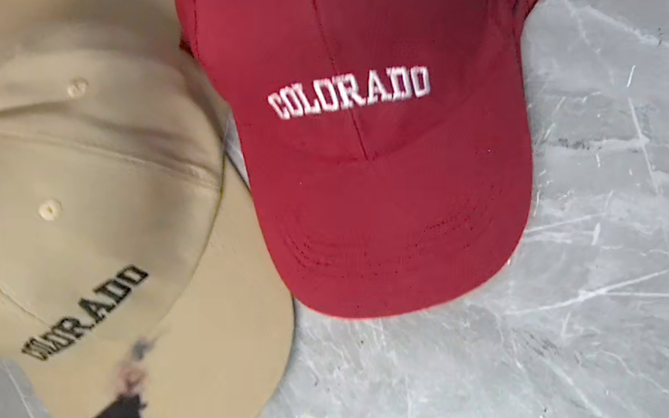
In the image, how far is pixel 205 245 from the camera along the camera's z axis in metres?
0.376

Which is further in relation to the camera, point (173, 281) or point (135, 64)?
point (173, 281)

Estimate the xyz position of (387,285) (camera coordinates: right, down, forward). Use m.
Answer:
(0.029, 0.034, 0.303)

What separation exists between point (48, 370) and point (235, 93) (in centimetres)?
21.4

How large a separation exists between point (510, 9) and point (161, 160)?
0.210m

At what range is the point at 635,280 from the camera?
294mm

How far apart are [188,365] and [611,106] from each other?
10.94 inches

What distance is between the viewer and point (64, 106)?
1.048ft

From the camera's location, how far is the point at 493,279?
0.324 metres

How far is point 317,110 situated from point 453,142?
7.3 cm

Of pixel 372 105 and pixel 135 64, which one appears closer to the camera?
pixel 372 105

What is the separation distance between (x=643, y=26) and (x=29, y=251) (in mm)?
339

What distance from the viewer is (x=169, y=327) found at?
0.375 m

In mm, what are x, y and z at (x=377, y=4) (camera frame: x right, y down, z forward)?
(20, -85, 248)

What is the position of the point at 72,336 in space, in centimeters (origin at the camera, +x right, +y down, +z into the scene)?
(-13.4, 5.9, 35.0)

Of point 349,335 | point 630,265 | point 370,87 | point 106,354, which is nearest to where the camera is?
point 370,87

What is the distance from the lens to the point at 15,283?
32.3 cm

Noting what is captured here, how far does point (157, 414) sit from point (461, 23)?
0.267 meters

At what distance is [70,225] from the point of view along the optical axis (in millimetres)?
321

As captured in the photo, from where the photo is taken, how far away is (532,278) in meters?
0.315

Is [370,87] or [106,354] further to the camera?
[106,354]

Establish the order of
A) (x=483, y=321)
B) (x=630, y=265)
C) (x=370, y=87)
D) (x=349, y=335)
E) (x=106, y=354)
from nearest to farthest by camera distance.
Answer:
(x=370, y=87) → (x=630, y=265) → (x=483, y=321) → (x=349, y=335) → (x=106, y=354)

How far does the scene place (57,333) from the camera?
346 mm
